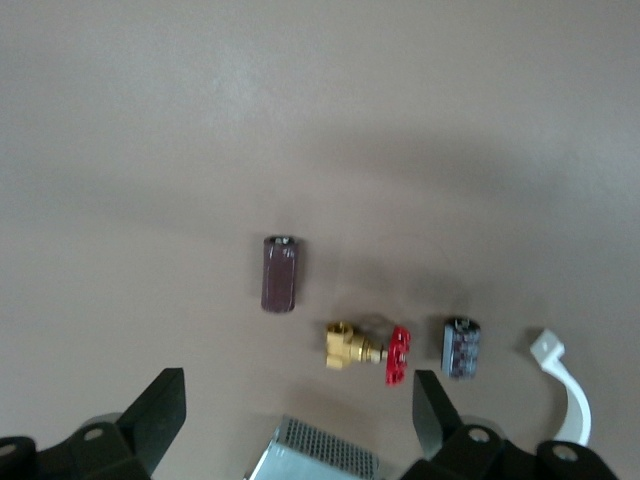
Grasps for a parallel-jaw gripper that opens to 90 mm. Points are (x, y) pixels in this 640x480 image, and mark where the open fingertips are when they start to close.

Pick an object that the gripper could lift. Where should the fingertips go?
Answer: [[428, 341], [484, 343]]

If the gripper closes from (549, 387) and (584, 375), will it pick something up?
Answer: Yes

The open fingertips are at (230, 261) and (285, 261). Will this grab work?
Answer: No

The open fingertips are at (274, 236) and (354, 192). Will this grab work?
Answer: No

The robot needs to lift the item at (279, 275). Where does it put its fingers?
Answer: [[255, 268], [310, 273]]

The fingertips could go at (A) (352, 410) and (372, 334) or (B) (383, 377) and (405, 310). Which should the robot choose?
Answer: B

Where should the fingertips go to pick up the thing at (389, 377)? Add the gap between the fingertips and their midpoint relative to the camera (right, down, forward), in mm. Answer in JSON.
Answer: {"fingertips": [[382, 383], [409, 304]], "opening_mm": 84, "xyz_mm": [64, 90, 343]}

